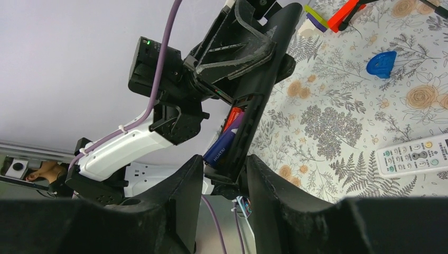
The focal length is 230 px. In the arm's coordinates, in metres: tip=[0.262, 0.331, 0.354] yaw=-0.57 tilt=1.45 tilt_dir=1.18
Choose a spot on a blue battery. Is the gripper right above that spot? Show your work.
Blue battery: at (224, 146)
Going straight down, the gripper lands at: (224, 157)
Offset right in the image ≈ 0.002 m
Offset up in the image ≈ 0.007 m
Image right, in the arm's axes = (cos(yaw), sin(yaw)) = (cos(-0.57), sin(-0.57)) = (0.842, -0.540)
Image up, in the arm's axes = (-sin(yaw), cos(yaw)) = (0.540, 0.842)
Move = offset right × image right + offset up × image up = 0.002 × (0.842, -0.540) + 0.007 × (0.540, 0.842) = (0.005, 0.005) m
New position = tip + move = (0.262, 0.331) + (0.005, 0.005) = (0.267, 0.336) m
Distance to move = √(0.005² + 0.005²) = 0.007 m
Lined up (within 0.02 m)? 0.007 < 0.02, so yes
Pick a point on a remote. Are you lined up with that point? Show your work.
Remote: at (262, 103)
Going straight down, the gripper lands at: (224, 157)
Offset right in the image ≈ 0.025 m
Offset up in the image ≈ 0.033 m
Image right, in the arm's axes = (cos(yaw), sin(yaw)) = (cos(-0.57), sin(-0.57)) = (0.842, -0.540)
Image up, in the arm's axes = (-sin(yaw), cos(yaw)) = (0.540, 0.842)
Move = offset right × image right + offset up × image up = 0.025 × (0.842, -0.540) + 0.033 × (0.540, 0.842) = (0.039, 0.014) m
New position = tip + move = (0.262, 0.331) + (0.039, 0.014) = (0.301, 0.345) m
Distance to move = √(0.039² + 0.014²) = 0.041 m
Lined up (within 0.02 m)? 0.041 ≥ 0.02, so no
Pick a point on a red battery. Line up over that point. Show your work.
Red battery: at (233, 117)
Going straight down, the gripper lands at: (224, 157)
Offset right in the image ≈ 0.001 m
Offset up in the image ≈ 0.032 m
Image right, in the arm's axes = (cos(yaw), sin(yaw)) = (cos(-0.57), sin(-0.57)) = (0.842, -0.540)
Image up, in the arm's axes = (-sin(yaw), cos(yaw)) = (0.540, 0.842)
Move = offset right × image right + offset up × image up = 0.001 × (0.842, -0.540) + 0.032 × (0.540, 0.842) = (0.018, 0.026) m
New position = tip + move = (0.262, 0.331) + (0.018, 0.026) = (0.280, 0.357) m
Distance to move = √(0.018² + 0.026²) = 0.032 m
Lined up to begin with (within 0.02 m)? 0.032 ≥ 0.02, so no
